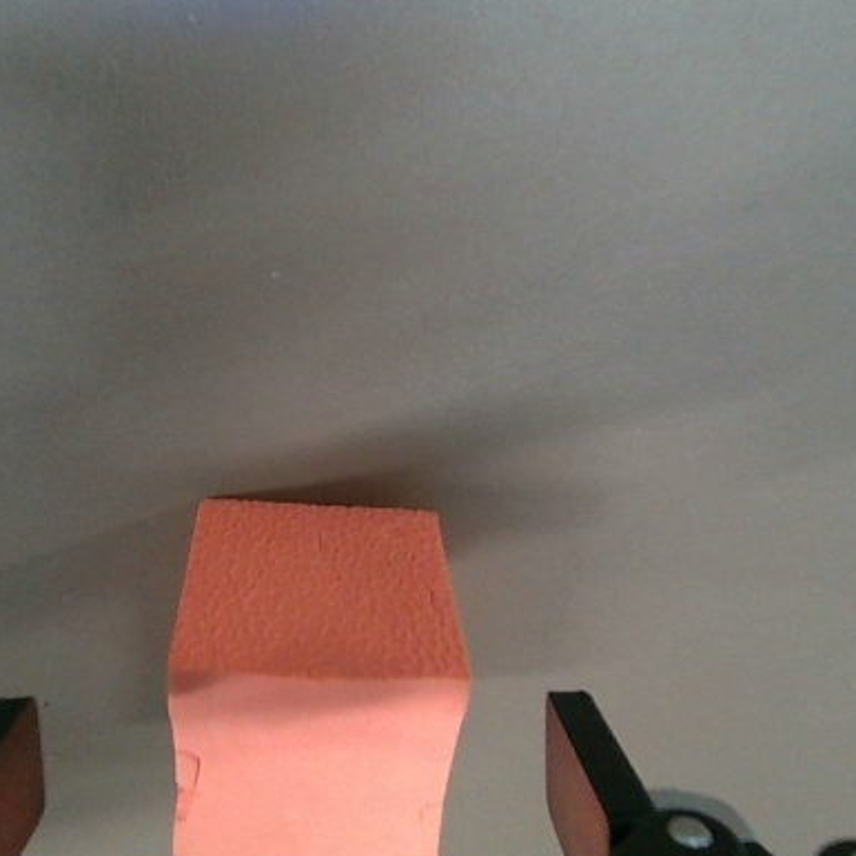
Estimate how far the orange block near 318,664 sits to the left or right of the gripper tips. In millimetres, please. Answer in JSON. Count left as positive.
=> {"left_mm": -5}
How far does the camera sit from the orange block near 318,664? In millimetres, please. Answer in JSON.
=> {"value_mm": 158}
